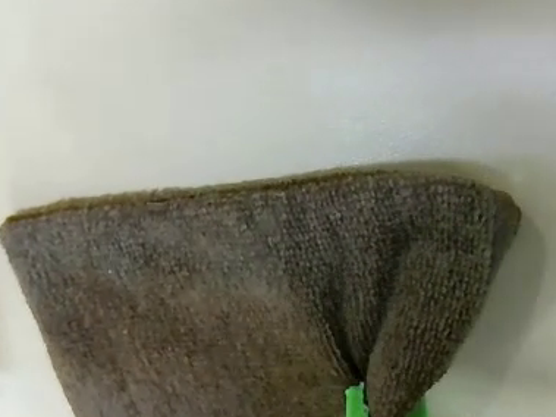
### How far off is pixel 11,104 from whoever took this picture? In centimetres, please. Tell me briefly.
Pixel 11,104 appears at a camera distance of 16.3 cm.

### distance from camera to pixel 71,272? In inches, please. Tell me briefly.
From the lens, pixel 71,272 is about 6.4 in away.

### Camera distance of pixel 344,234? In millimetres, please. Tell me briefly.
The estimated depth of pixel 344,234 from the camera is 134 mm.

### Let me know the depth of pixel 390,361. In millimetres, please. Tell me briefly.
The camera is separated from pixel 390,361 by 127 mm.

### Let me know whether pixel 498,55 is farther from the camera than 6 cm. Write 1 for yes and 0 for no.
1

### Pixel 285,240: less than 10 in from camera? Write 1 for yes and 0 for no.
1

